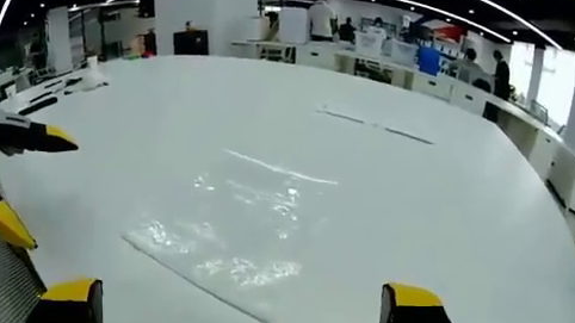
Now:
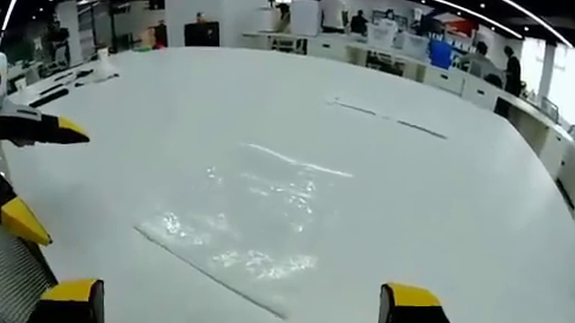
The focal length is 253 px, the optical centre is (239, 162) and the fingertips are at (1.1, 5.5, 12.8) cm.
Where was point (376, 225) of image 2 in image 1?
[362, 232]
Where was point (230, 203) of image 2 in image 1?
[216, 211]
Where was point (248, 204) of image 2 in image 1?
[234, 212]
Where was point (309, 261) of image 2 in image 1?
[293, 268]
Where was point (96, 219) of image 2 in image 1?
[84, 228]
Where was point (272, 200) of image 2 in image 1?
[258, 208]
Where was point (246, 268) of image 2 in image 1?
[230, 275]
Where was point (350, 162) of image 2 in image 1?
[337, 168]
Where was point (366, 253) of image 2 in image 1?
[352, 259]
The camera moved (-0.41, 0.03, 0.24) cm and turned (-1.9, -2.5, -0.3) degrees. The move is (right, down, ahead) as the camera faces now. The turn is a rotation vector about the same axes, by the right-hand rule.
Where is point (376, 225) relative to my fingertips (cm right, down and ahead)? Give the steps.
Match in image 1: (362, 232)
Lens distortion: too large to triangulate
Estimated depth ≈ 23.1 cm
Right of the camera ≈ 14.4 cm
Down from the camera ≈ 6.6 cm
From the fingertips = (right, down, depth) - fingertips = (14.4, 6.6, 23.1) - (1.1, 5.5, 12.8) = (13.3, 1.1, 10.3) cm
Is that point where the fingertips would close? no
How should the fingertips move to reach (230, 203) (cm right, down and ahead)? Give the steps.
Match in image 1: (216, 211)
Lens distortion: small
With the camera's turn undone = (216, 211) rotated by (1.9, 2.5, 0.3) degrees = (227, 202)
Disparity in x = 227 - 230 = -3 px, too small to triangulate
Estimated depth ≈ 26.7 cm
Right of the camera = (x - centre x) × depth / focal length = (230 - 239) × 26.7 / 253 = -0.9 cm
Down from the camera = (y - centre y) × depth / focal length = (203 - 162) × 26.7 / 253 = 4.3 cm
From the fingertips = (right, down, depth) - fingertips = (-0.9, 4.3, 26.7) - (1.1, 5.5, 12.8) = (-2.0, -1.2, 13.9) cm
Is that point where the fingertips would close? no
